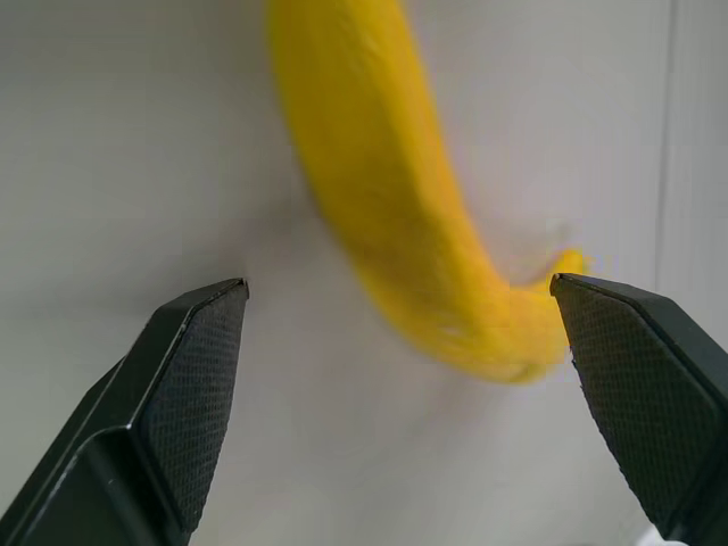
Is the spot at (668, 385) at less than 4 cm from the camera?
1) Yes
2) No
2
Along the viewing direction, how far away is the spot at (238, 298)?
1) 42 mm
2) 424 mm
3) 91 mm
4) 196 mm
3
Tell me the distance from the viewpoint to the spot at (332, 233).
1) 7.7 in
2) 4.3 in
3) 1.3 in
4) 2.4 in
2
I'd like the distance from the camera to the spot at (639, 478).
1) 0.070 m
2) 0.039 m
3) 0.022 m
1
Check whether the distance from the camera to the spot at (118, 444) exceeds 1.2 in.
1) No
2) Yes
2
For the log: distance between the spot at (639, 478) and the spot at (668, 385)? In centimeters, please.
1.8 cm
